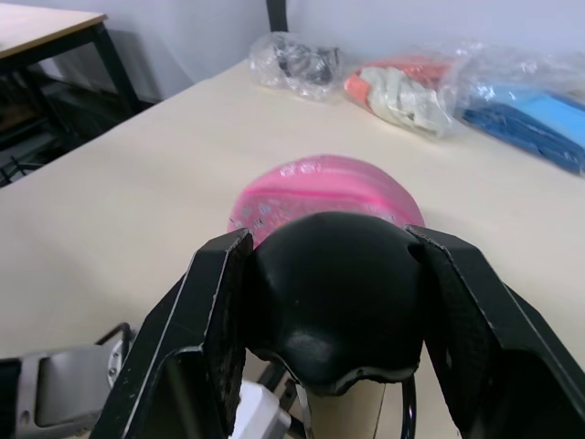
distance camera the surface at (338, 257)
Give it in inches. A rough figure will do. About 3 inches
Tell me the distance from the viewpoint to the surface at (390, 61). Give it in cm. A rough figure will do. About 64 centimeters
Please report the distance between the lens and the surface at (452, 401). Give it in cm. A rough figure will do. About 7 centimeters
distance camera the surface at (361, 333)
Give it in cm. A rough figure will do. About 7 centimeters
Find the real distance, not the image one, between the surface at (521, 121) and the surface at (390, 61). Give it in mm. About 250 millimeters
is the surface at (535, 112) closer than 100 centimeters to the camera Yes
